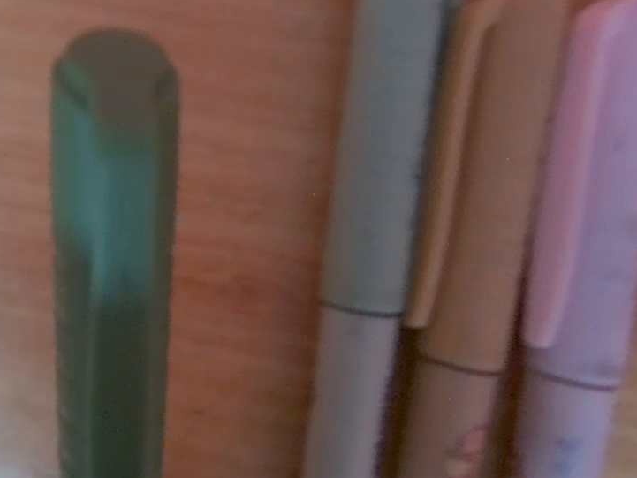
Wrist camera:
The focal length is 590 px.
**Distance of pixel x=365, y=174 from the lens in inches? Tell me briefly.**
It's about 4.1 in away.

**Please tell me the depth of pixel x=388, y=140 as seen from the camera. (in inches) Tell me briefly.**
Somewhere near 4.1 in.

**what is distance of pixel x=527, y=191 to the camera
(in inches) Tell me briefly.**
Estimated at 4.4 in.

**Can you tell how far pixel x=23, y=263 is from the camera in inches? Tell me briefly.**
Depth: 3.9 in.

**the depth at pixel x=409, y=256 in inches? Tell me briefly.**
Its depth is about 4.2 in.

